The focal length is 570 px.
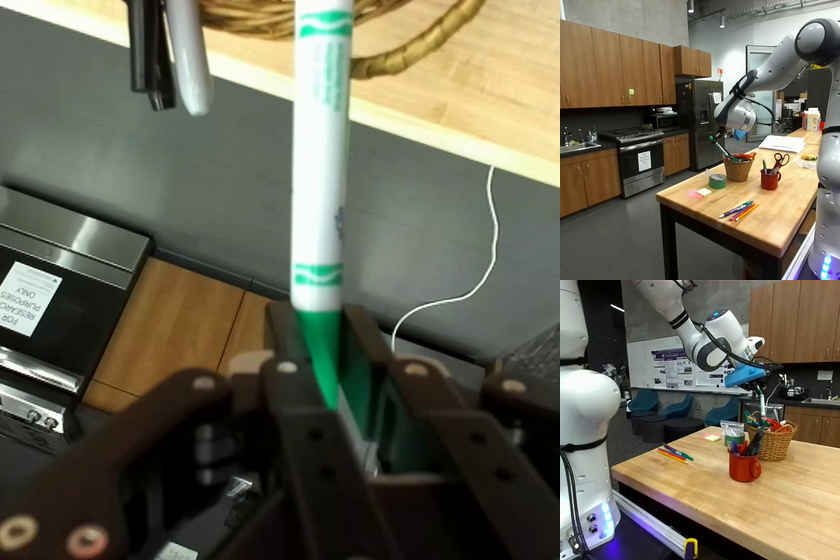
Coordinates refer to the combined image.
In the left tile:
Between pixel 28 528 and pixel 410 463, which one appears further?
pixel 410 463

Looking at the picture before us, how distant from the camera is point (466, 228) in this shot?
6.322ft

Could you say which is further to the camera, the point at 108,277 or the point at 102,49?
the point at 108,277

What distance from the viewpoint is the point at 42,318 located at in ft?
7.063

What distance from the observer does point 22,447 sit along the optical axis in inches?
98.88

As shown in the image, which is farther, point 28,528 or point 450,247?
point 450,247

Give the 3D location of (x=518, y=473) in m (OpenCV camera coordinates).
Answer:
(0.036, 0.030, 0.091)

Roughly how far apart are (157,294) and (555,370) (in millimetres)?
1707

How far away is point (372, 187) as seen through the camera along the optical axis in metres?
1.868

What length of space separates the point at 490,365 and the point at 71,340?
180.1 cm

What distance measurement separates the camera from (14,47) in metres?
1.707

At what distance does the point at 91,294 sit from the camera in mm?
2252

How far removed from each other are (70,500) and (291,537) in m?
0.033

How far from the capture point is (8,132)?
6.831ft

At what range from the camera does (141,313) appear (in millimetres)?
2301

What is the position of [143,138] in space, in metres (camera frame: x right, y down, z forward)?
(-0.469, -0.486, 1.922)

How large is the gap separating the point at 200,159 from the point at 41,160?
2.367 feet
